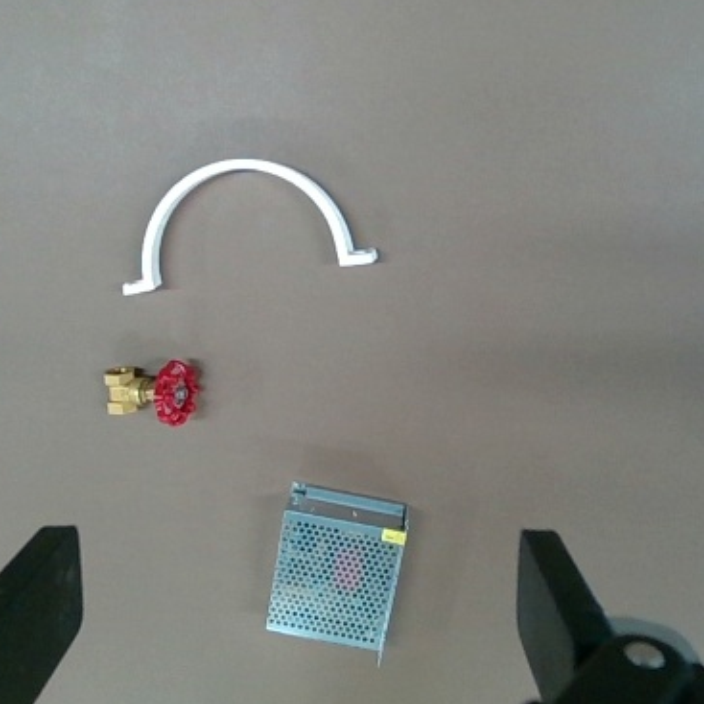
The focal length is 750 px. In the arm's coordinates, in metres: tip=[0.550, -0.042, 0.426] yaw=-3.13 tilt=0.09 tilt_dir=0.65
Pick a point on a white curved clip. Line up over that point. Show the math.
White curved clip: pixel (350, 258)
Where the gripper would land: (370, 293)
Gap right in the picture ≈ -0.015 m
Gap up in the picture ≈ 0.031 m
Picture right, in the arm's axes = (cos(yaw), sin(yaw)) = (cos(-3.13), sin(-3.13)) = (-1.000, -0.012)
Picture up, in the arm's axes = (-sin(yaw), cos(yaw)) = (0.012, -1.000)
Move = gap right * picture right + gap up * picture up = -0.015 * (-1.000, -0.012) + 0.031 * (0.012, -1.000) = (0.015, -0.031) m
New position = tip + move = (0.550, -0.042) + (0.015, -0.031) = (0.565, -0.073) m
Length of the move = sqrt(0.015^2 + (-0.031)^2) = 0.034 m
Already lined up (within 0.02 m)? 0.034 >= 0.02, so no
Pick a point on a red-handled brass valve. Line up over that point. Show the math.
Red-handled brass valve: pixel (171, 392)
Where the gripper would land: (370, 293)
Gap right in the picture ≈ -0.154 m
Gap up in the picture ≈ -0.071 m
Picture right, in the arm's axes = (cos(yaw), sin(yaw)) = (cos(-3.13), sin(-3.13)) = (-1.000, -0.012)
Picture up, in the arm's axes = (-sin(yaw), cos(yaw)) = (0.012, -1.000)
Move = gap right * picture right + gap up * picture up = -0.154 * (-1.000, -0.012) + (-0.071) * (0.012, -1.000) = (0.153, 0.073) m
New position = tip + move = (0.550, -0.042) + (0.153, 0.073) = (0.703, 0.031) m
Length of the move = sqrt(0.153^2 + 0.073^2) = 0.170 m
Already lined up (within 0.02 m)? 0.170 >= 0.02, so no
